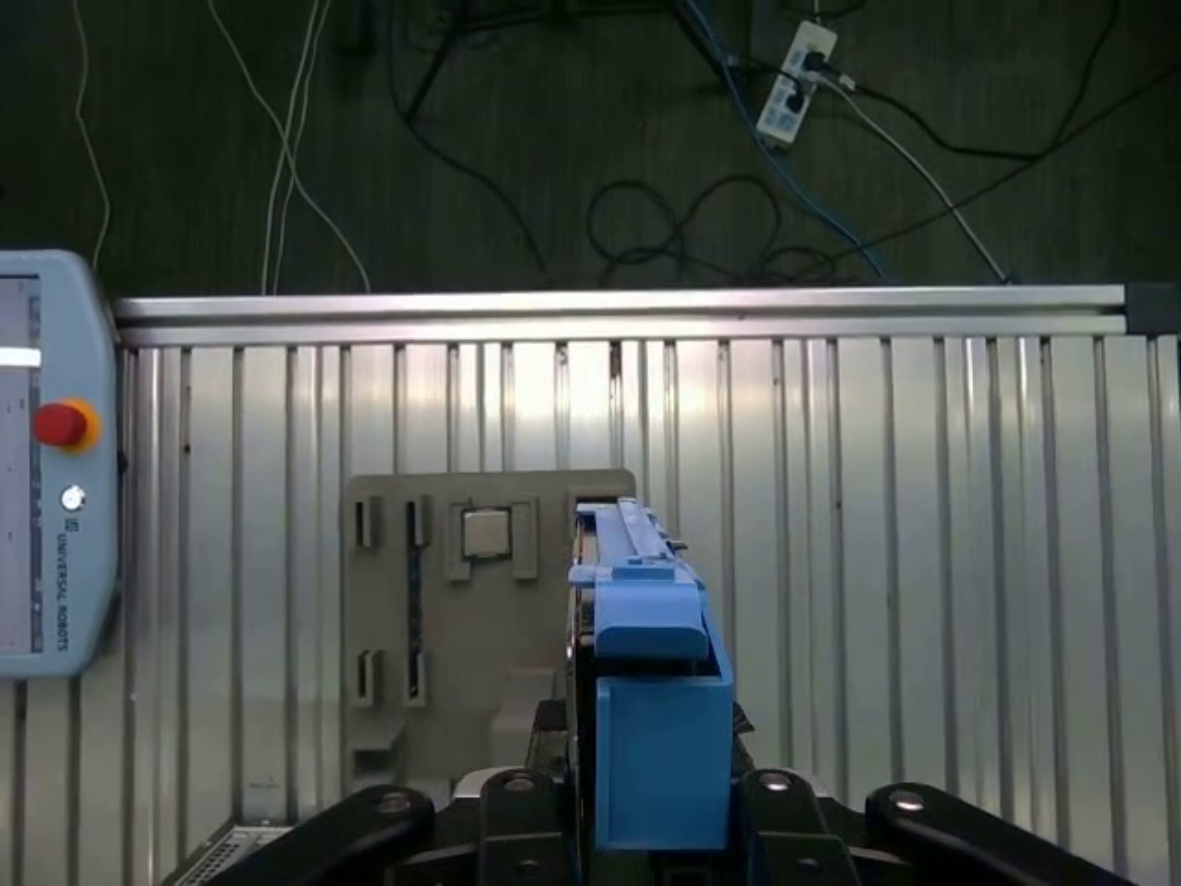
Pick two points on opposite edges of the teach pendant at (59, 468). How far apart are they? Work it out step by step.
True size: about 29.3 cm
Edges: (59, 251), (59, 676)
Apparent size = 676 - 251 = 425 px
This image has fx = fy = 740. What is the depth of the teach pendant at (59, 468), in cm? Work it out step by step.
Depth = focal length * true size / apparent size = 740 * 29.3 / 425 = 51.0 cm
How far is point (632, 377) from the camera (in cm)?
54.1
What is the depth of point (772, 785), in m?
0.111
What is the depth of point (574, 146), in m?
1.400
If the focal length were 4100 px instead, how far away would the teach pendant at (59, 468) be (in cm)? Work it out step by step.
Depth = focal length * true size / apparent size = 4100 * 29.3 / 425 = 282.7 cm
